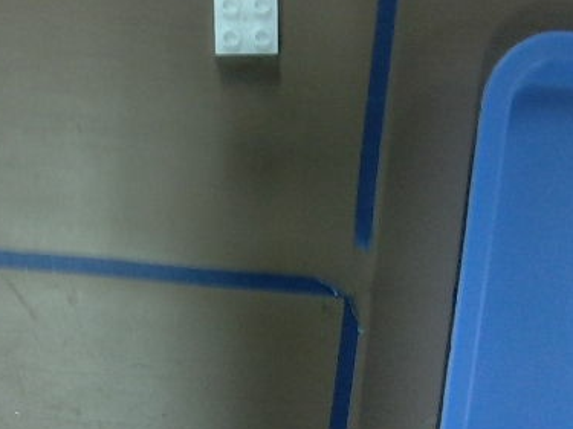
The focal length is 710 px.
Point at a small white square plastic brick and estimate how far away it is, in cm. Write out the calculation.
Location: (245, 14)
Edges: (214, 22), (277, 22)
Size in the image = 277 - 214 = 63 px
Physical size: about 3.3 cm
Distance = focal length * physical size / size in the image = 710 * 3.3 / 63 = 37.2 cm
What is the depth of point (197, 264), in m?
0.404
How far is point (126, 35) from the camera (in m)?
0.385
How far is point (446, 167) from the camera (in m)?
0.394
